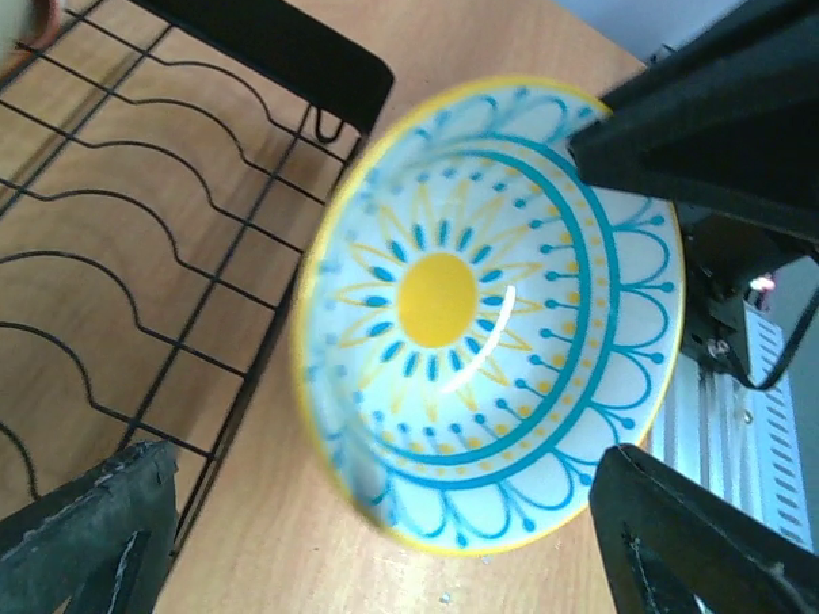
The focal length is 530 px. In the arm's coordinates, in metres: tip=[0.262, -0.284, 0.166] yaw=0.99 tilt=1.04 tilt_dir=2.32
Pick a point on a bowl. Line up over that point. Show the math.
Bowl: pixel (487, 316)
Spot straight below the gripper: (337, 494)
Error right in the image ≈ 0.054 m
Error up in the image ≈ 0.063 m
Image right, in the arm's axes = (cos(yaw), sin(yaw)) = (cos(0.99), sin(0.99)) = (0.549, 0.836)
Image up, in the arm's axes = (-sin(yaw), cos(yaw)) = (-0.836, 0.549)
Move = error right × image right + error up × image up = 0.054 × (0.549, 0.836) + 0.063 × (-0.836, 0.549) = (-0.023, 0.080) m
Target = tip + move = (0.262, -0.284) + (-0.023, 0.080) = (0.239, -0.204) m
Length of the move = √((-0.023)² + 0.080²) = 0.083 m
Lined up before the move (within 0.02 m)? 0.083 ≥ 0.02, so no
